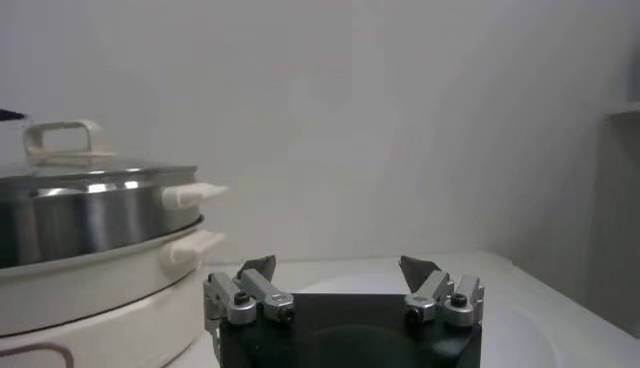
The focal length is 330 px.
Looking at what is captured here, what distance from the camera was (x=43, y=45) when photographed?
2.255 ft

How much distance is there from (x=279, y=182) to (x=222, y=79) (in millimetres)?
243

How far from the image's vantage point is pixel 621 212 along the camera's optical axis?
2.259 ft

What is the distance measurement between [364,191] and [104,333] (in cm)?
50.2

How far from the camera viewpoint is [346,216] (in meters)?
0.698

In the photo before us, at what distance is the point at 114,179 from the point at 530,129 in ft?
2.392

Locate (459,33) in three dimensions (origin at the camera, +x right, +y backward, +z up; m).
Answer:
(0.270, -0.647, 0.302)

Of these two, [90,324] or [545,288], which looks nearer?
[90,324]

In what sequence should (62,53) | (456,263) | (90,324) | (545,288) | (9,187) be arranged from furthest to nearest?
1. (62,53)
2. (456,263)
3. (545,288)
4. (90,324)
5. (9,187)

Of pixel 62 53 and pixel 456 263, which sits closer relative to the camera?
pixel 456 263

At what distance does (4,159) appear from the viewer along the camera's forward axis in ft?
2.362

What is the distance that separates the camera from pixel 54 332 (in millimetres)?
282

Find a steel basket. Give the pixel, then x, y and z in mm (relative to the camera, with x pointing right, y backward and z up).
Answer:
[91, 216], at (-205, -287, -27)

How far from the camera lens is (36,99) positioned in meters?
0.703

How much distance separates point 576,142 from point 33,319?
887mm

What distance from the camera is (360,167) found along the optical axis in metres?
0.686

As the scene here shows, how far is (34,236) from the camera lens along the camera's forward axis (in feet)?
0.870

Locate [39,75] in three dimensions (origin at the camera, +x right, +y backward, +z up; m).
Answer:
(-0.610, -0.697, 0.236)
